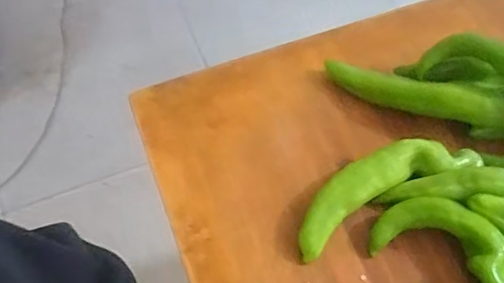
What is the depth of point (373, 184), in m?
0.569
